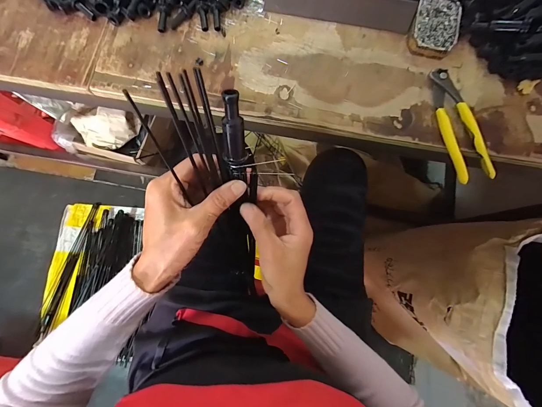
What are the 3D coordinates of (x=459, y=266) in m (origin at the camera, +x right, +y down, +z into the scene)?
(0.388, 0.131, 0.554)

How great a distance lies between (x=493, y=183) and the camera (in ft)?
2.402

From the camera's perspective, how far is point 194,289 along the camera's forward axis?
0.428 m

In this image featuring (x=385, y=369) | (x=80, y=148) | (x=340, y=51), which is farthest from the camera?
(x=80, y=148)

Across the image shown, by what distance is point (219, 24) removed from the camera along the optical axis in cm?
39.8

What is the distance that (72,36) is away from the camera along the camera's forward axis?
0.398 meters

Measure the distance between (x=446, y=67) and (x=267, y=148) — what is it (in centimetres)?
76.7

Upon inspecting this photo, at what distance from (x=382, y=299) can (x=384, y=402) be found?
609mm

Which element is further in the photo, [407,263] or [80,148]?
[80,148]

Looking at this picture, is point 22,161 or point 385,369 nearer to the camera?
point 385,369

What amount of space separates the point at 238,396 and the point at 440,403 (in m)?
0.885

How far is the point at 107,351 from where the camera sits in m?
0.294

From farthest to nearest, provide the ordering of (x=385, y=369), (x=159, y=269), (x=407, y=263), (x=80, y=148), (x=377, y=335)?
(x=377, y=335)
(x=80, y=148)
(x=407, y=263)
(x=385, y=369)
(x=159, y=269)

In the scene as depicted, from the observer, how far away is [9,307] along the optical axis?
1.041 m

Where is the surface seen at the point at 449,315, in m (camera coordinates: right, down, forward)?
(0.338, 0.211, 0.509)

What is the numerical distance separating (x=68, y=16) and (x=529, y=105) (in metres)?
0.678

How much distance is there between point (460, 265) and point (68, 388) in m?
0.665

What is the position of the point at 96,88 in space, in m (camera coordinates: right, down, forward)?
(-0.250, -0.164, 0.384)

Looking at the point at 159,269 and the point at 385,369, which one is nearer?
the point at 159,269

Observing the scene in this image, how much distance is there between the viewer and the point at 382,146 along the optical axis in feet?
3.423

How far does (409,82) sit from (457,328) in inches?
17.18

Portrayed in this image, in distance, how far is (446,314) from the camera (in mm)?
515

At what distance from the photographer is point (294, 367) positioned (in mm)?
357
